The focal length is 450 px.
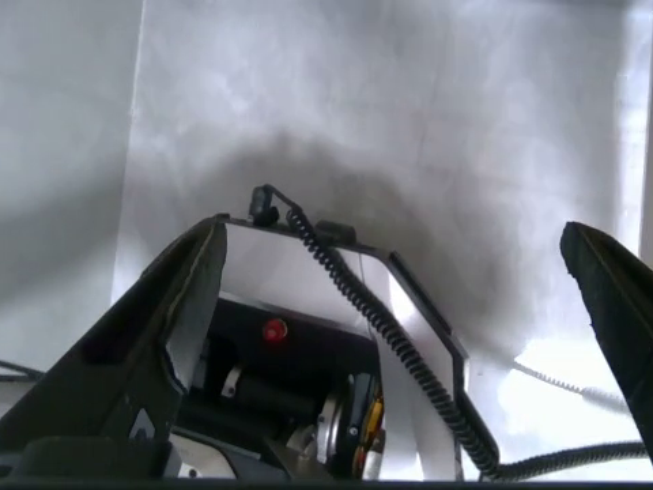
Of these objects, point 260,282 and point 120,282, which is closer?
point 260,282

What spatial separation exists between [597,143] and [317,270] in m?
0.45

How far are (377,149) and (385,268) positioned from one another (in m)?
0.26

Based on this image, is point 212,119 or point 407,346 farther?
point 212,119

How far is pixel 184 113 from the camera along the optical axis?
0.85 metres

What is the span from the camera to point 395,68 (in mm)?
702

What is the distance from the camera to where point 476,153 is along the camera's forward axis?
67.6 cm

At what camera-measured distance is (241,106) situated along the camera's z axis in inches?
31.64

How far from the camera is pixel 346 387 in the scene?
582 millimetres

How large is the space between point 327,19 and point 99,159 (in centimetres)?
48.8

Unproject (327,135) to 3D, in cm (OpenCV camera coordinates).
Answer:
(0.4, -18.6, 75.6)

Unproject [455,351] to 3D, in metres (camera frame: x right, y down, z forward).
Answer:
(0.160, 0.132, 0.538)

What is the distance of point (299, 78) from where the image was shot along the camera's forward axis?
29.85 inches

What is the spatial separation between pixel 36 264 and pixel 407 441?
2.255ft

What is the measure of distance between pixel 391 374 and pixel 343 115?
42.8 cm

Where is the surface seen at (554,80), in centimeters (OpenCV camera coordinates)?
(33.6, -24.2, 62.5)

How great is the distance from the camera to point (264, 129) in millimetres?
795

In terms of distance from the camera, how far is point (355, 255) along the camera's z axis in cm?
55.8

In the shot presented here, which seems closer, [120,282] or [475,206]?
[475,206]

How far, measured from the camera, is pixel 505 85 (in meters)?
0.65

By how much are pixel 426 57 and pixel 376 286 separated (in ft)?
1.25
